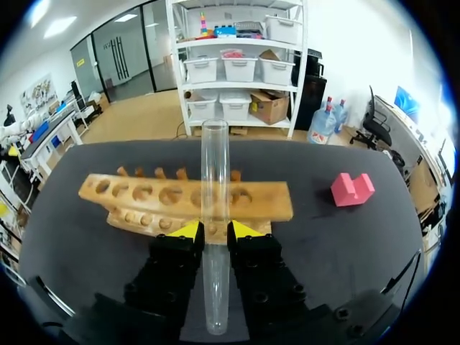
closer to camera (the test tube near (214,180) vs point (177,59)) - The test tube near (214,180).
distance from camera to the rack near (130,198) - 0.126 m.
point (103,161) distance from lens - 0.292 m.
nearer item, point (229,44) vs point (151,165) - Point (151,165).
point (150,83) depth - 2.812 m.
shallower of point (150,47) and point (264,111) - Point (264,111).
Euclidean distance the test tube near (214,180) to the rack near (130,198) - 0.087 m.
